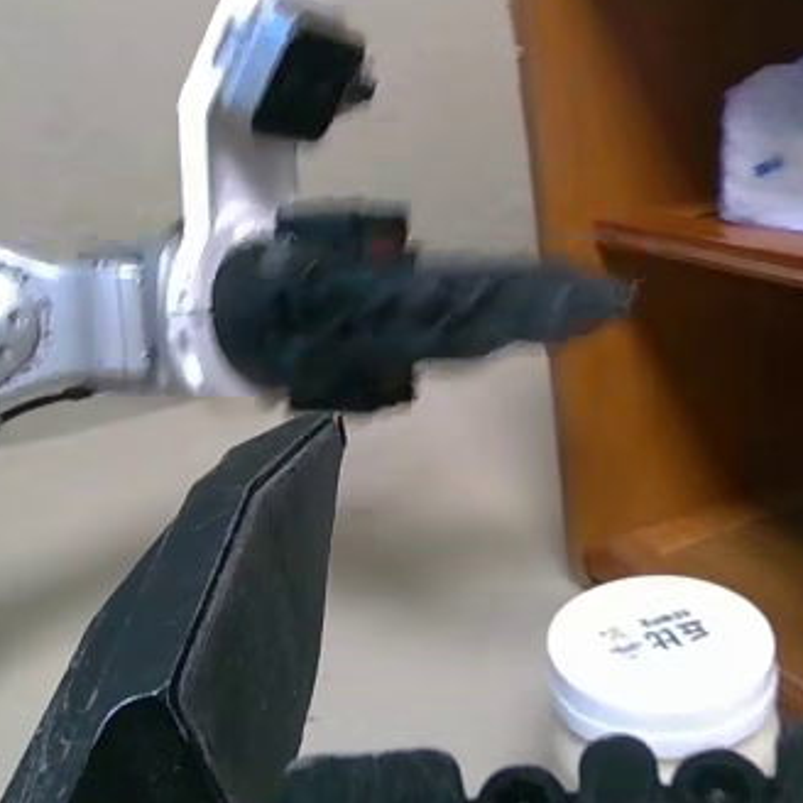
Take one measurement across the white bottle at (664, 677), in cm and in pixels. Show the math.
Physical size ≈ 5.0 cm
Edge pixels: (551, 685), (776, 671)
Size in pixels = √((776 - 551)² + (685 - 671)²) = 225 px
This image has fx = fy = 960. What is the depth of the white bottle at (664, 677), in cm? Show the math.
Distance from the camera = focal length × physical size / size in pixels = 960 × 5.0 / 225 = 21.3 cm
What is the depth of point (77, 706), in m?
0.07
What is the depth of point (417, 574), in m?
0.43
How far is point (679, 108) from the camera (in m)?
0.39
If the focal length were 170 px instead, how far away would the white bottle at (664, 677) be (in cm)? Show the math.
Distance from the camera = focal length × physical size / size in pixels = 170 × 5.0 / 225 = 3.8 cm
